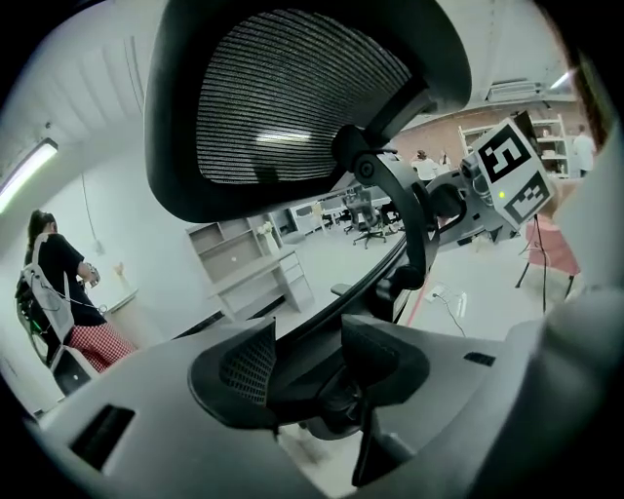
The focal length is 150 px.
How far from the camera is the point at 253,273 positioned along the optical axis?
123.0cm

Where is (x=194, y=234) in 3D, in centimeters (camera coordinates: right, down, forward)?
(-114.3, -13.2, 121.1)

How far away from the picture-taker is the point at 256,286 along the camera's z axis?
157.7 centimetres

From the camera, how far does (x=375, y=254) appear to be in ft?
7.354

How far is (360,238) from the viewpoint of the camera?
9.515 feet

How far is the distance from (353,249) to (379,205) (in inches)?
38.81

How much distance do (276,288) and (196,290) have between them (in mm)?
856

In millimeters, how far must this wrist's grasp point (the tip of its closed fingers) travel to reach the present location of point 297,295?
1558

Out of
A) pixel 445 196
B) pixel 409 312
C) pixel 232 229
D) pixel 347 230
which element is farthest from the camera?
pixel 347 230

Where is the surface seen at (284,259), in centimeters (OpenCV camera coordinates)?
(-27.4, 11.7, 143.5)

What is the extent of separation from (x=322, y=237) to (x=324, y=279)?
222.8 cm

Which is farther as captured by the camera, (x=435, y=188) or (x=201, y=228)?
(x=201, y=228)

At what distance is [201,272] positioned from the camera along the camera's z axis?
1.222 meters

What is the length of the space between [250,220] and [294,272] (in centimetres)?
74.3

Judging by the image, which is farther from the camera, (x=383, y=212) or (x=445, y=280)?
(x=383, y=212)

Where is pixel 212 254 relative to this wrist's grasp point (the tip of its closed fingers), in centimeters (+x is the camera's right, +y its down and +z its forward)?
(-102.9, 1.8, 122.9)

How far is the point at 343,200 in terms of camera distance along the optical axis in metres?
2.532

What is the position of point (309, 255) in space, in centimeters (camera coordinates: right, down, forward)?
(-5.1, 17.1, 316.7)

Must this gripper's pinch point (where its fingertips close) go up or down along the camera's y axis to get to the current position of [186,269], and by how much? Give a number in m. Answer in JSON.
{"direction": "down", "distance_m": 0.151}

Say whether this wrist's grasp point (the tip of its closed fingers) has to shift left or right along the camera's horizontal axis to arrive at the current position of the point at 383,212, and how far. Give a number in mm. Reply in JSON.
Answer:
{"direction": "right", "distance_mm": 1465}

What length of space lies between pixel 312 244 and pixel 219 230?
274.6cm

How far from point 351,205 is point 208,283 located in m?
2.361

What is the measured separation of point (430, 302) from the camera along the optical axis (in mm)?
1063

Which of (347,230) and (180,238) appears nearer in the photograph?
(180,238)

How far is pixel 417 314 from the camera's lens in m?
1.029

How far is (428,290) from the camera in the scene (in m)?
1.185

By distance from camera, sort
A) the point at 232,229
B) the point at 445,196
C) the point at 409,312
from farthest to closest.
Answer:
the point at 232,229, the point at 409,312, the point at 445,196
